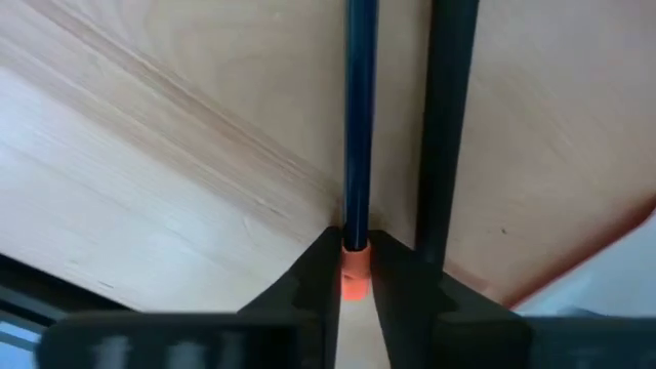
1. What's the straight distance from the spot at pixel <607, 267> over to the dark blue pencil near <360, 113>? Measure in cm. Reply in plain English.
Around 9 cm.
2. Find the distance between the spot at pixel <607, 267> and the camera. Measure in cm. Reply in plain English.
Maybe 10 cm.
3. What's the z-distance of the dark blue pencil near <360, 113> from the camera? Measure in cm. Reply in plain English.
Roughly 9 cm from the viewpoint.
4. camera to the spot at pixel <24, 176> distance pls
Measure in cm. Reply in plain English.
It's roughly 10 cm from the lens.
5. Which one is deeper in the image, the spot at pixel <42, 318> or the spot at pixel <50, 72>? Reply in plain English.
The spot at pixel <42, 318> is farther.
6. Camera distance of the spot at pixel <73, 112>? Measure in cm. Reply in plain English.
9 cm.
7. I want to know how far the spot at pixel <526, 62> is from the camera. Measure in cm. Reply in plain English.
Maybe 9 cm.
